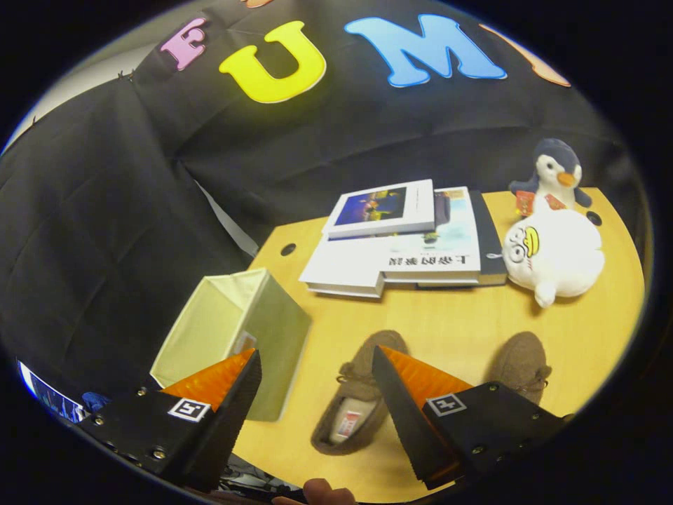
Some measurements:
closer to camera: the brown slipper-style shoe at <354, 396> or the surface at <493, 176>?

the brown slipper-style shoe at <354, 396>

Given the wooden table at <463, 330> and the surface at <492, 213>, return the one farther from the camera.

the surface at <492, 213>

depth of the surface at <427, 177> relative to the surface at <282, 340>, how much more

~0.255 metres

